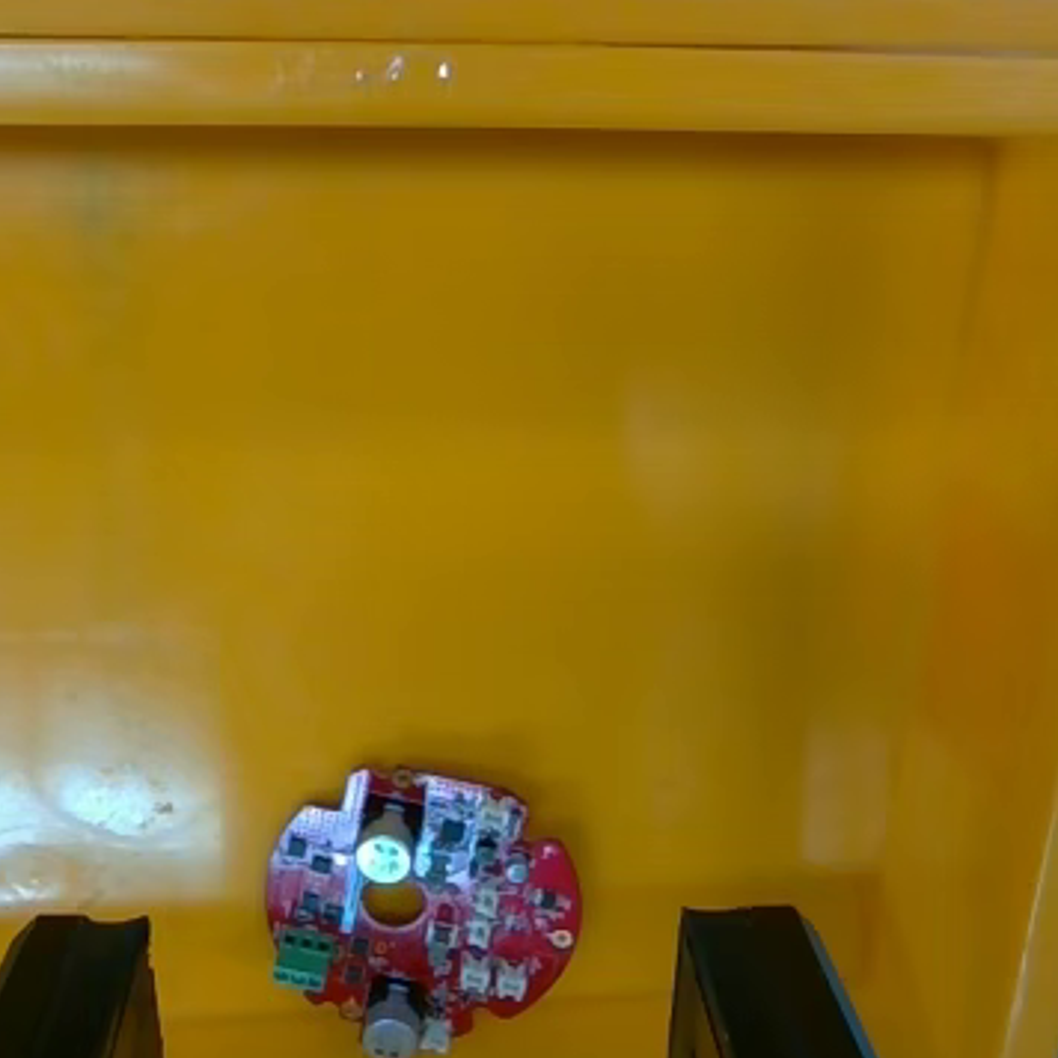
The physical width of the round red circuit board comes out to nine centimetres.
